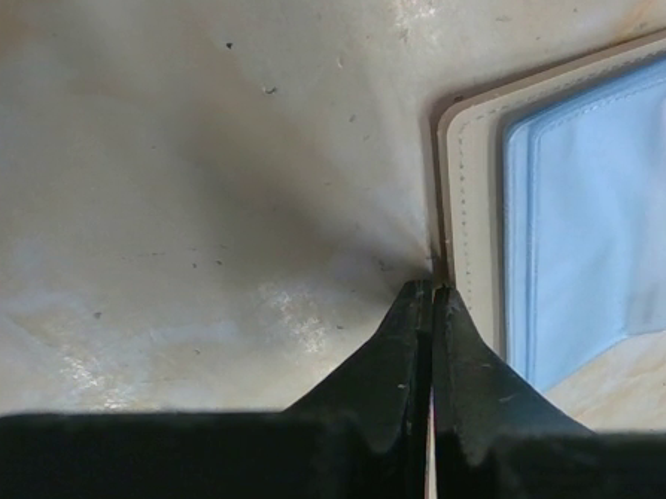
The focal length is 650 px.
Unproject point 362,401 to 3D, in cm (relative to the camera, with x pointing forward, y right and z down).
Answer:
(8.2, 0.4, 1.9)

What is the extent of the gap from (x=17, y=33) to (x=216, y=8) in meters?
0.026

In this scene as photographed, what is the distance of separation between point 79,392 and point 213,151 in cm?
5.7

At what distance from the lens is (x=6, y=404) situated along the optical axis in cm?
12.9

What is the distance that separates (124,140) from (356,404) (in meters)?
0.055

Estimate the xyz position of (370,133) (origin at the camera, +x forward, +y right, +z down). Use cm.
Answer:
(11.8, 0.7, -2.1)

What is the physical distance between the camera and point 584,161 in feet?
0.432

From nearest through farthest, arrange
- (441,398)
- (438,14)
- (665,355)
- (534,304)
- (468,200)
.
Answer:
(441,398) < (438,14) < (468,200) < (534,304) < (665,355)

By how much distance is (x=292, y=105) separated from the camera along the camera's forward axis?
0.359ft

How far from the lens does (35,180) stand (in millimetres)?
103

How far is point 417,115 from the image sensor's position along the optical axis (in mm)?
119

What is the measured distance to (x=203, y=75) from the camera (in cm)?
10.1

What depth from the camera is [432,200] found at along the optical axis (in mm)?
133

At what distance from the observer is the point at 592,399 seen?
219 millimetres

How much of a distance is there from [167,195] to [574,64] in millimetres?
81

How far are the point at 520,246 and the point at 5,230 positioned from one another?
0.324 feet

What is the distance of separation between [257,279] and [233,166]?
0.088 ft

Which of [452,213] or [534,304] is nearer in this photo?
[452,213]

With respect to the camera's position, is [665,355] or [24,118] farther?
[665,355]

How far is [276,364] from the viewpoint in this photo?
0.148m

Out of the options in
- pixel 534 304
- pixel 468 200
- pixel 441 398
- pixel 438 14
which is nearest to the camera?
pixel 441 398

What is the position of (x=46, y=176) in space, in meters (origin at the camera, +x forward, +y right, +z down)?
(0.104, -0.042, -0.011)

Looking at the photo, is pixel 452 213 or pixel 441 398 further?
pixel 452 213
